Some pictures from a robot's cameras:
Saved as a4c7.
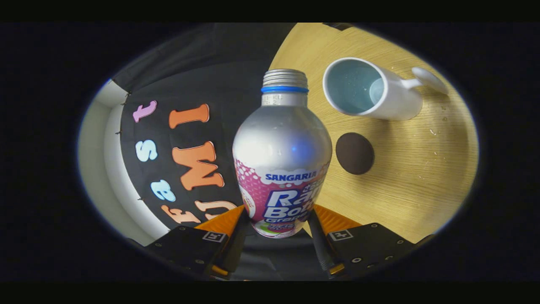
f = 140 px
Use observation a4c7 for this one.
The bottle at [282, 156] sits 6.4 centimeters from the camera.
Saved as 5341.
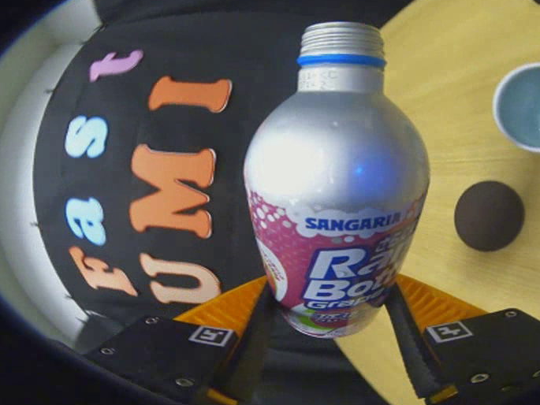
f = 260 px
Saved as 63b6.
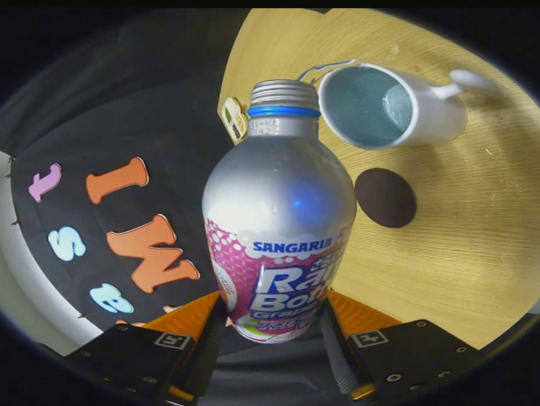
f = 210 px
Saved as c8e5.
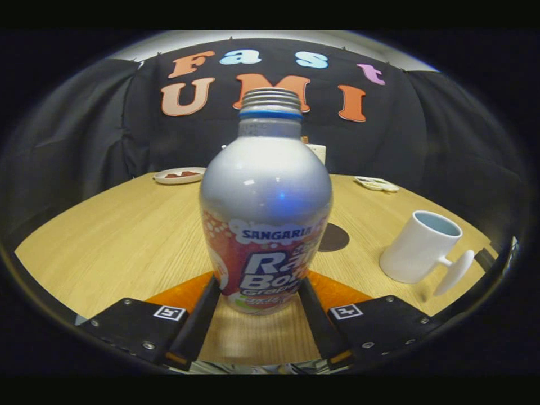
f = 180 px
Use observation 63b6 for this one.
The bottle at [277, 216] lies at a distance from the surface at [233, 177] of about 2.2 centimeters.
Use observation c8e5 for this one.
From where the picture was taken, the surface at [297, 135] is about 7.3 centimeters away.
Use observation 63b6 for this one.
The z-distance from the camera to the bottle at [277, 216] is 6.2 centimeters.
